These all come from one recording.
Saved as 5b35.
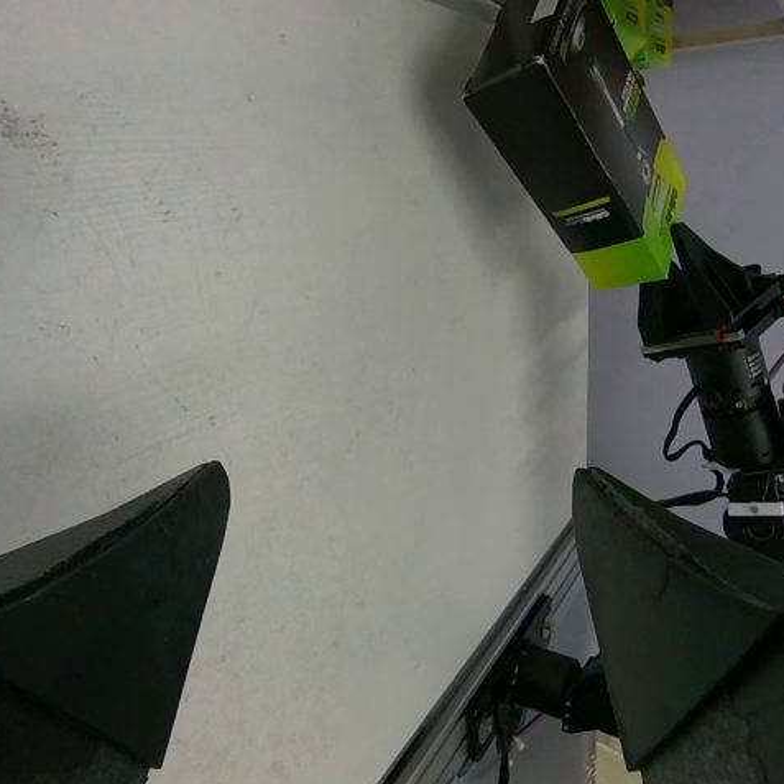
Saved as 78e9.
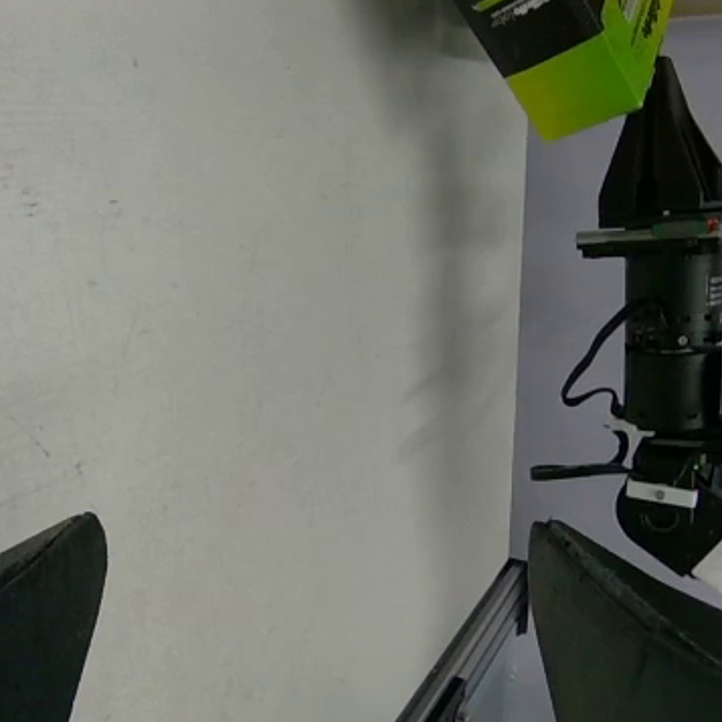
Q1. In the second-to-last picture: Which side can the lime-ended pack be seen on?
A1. right

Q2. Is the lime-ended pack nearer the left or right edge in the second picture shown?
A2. right

